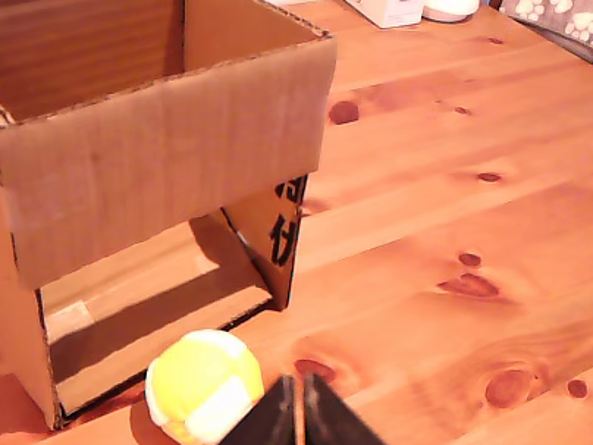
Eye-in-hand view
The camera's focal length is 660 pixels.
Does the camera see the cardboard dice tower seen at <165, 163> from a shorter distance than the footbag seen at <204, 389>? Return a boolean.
true
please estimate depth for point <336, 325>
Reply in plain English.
Point <336, 325> sits about 0.395 metres away.
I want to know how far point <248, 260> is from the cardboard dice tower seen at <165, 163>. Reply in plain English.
They're about 0.142 metres apart.
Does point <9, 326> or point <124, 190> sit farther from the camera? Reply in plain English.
The more distant is point <9, 326>.
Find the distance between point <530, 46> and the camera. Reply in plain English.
0.739 metres from the camera.
